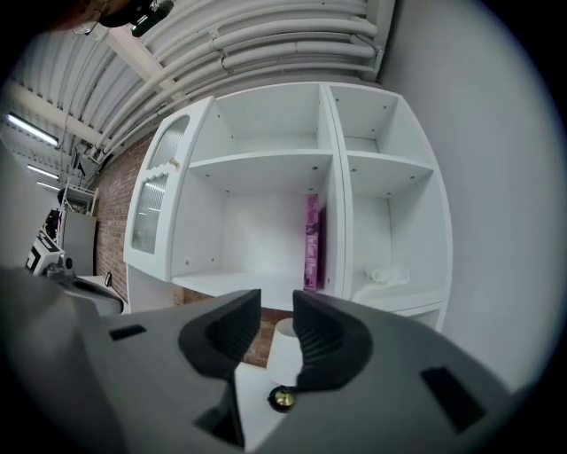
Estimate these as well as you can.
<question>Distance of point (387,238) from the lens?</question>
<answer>0.424 meters</answer>
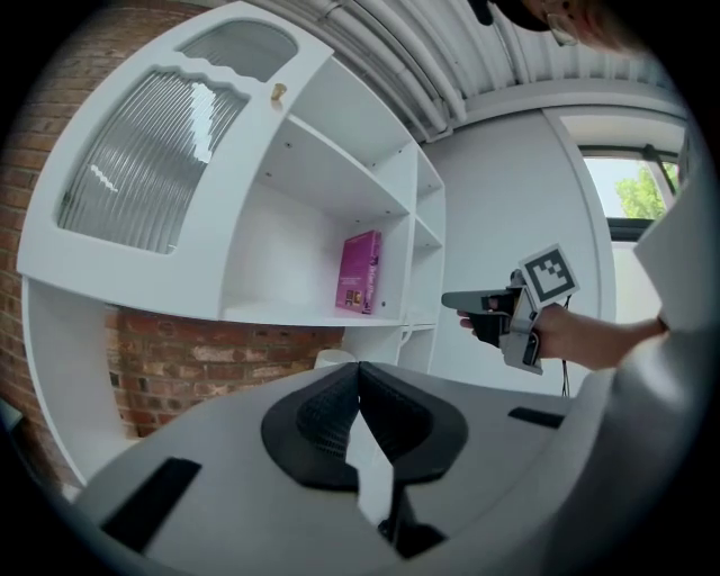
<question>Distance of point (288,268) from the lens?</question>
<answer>0.462 meters</answer>
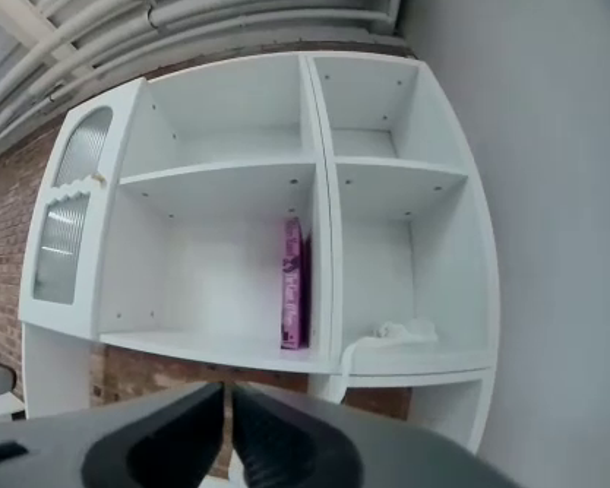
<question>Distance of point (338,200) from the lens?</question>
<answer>0.356 meters</answer>
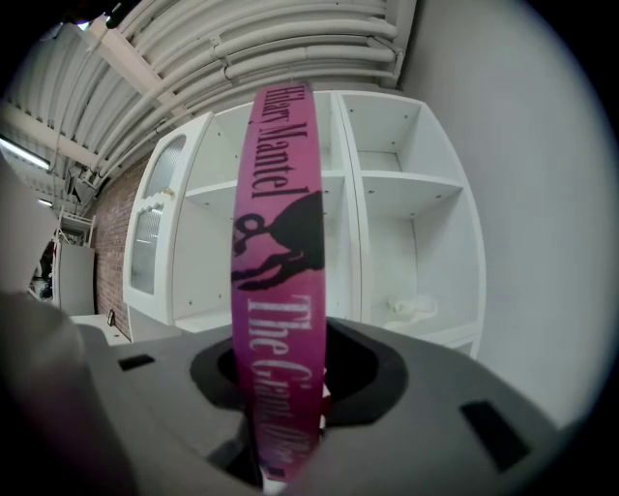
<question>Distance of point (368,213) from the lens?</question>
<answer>0.425 meters</answer>
